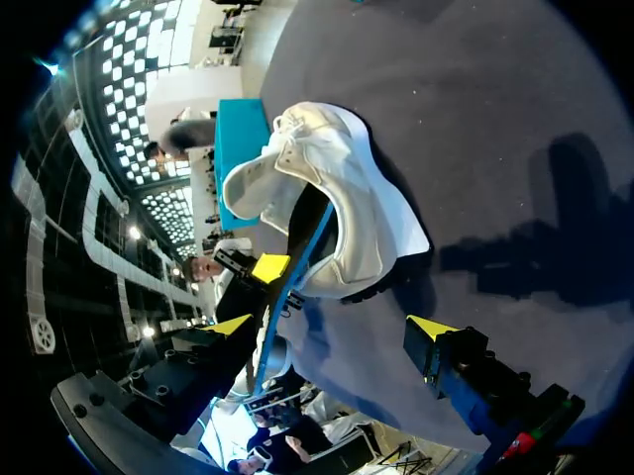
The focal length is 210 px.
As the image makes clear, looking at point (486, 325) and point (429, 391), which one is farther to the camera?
point (429, 391)

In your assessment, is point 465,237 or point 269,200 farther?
point 269,200

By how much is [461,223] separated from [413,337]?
0.361 feet

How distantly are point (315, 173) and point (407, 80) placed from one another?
140mm

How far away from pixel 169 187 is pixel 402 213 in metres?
7.267

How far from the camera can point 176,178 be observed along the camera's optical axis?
5030mm

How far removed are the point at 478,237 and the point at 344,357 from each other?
1.152 ft

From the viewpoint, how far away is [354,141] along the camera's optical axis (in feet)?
0.664

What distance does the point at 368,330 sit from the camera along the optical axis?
293 mm

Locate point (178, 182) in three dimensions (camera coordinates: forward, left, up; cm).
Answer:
(513.0, 483.7, 193.4)

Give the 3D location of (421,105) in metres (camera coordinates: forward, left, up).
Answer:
(0.151, -0.085, 0.130)

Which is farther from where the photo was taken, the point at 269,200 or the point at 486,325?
the point at 269,200

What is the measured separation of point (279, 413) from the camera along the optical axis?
2617 mm

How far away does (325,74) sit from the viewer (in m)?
0.253

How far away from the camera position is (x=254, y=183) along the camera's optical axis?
18.7 centimetres

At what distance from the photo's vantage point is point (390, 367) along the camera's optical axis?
26.0 centimetres

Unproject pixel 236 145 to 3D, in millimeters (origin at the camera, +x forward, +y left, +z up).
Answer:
(434, 232, 239)

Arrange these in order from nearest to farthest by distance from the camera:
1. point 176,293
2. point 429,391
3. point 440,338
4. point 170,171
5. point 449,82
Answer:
point 440,338
point 449,82
point 429,391
point 170,171
point 176,293

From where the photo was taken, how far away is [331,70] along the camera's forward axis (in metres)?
0.239

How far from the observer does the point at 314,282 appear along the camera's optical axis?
159 millimetres

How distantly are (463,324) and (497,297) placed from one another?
0.155 ft

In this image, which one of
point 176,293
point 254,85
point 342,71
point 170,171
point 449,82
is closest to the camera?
point 449,82

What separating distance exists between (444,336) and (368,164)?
0.177 m
